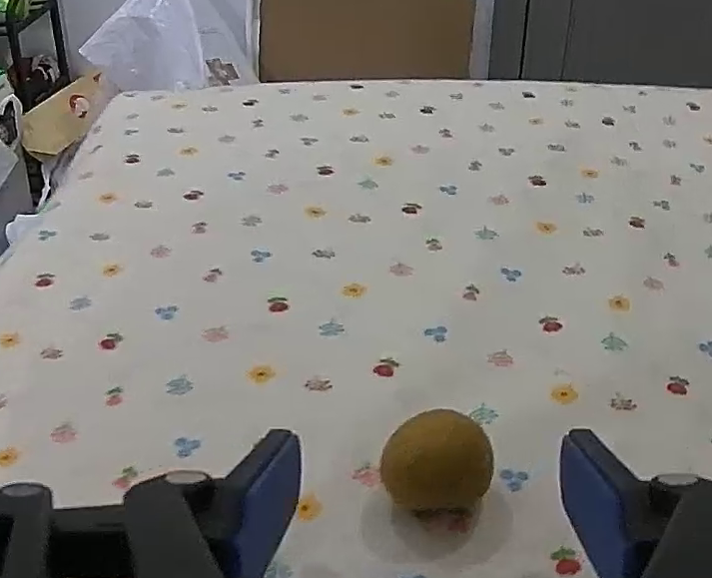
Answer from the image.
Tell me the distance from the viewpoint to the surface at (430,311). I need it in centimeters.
24.4 centimeters

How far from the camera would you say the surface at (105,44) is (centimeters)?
138.2 centimeters

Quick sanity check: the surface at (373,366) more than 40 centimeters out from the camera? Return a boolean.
false

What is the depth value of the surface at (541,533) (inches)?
6.9 inches

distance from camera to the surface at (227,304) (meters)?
0.248 meters

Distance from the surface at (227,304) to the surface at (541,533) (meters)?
0.127 meters

